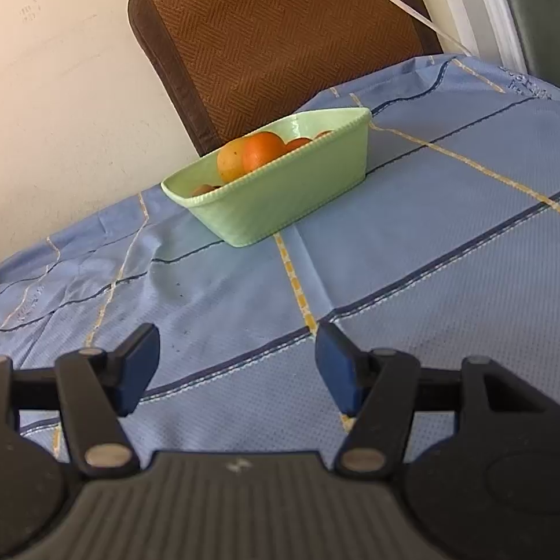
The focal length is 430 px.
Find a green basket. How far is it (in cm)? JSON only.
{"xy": [281, 191], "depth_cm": 31.9}
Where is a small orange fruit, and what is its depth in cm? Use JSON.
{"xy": [262, 147], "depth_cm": 38.8}
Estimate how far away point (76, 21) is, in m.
0.522
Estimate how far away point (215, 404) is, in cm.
19.9
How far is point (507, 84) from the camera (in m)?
0.404
